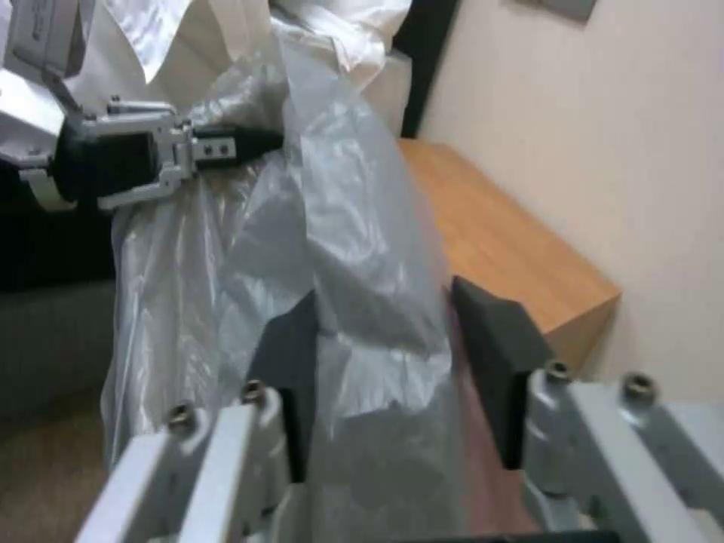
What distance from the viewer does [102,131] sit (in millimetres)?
215

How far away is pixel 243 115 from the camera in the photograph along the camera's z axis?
0.844ft

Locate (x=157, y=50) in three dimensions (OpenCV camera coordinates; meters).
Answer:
(-0.215, -0.176, 0.380)

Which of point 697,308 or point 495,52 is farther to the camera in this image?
point 495,52

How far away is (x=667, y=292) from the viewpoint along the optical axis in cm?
53.1

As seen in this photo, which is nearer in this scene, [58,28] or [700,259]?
[58,28]

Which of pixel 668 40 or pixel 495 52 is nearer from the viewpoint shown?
pixel 668 40

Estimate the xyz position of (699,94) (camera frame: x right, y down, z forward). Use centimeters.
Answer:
(45.3, -18.2, 48.8)

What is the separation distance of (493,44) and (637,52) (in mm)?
245

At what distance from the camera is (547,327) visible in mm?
413

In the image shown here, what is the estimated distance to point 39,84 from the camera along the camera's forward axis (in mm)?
215

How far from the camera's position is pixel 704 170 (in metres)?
0.489

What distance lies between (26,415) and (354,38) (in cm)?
75.8

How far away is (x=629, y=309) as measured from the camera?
1.873 ft

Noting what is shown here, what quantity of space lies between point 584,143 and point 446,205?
256mm

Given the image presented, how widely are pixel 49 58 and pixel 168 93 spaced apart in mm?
258

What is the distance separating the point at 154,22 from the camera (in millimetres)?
380
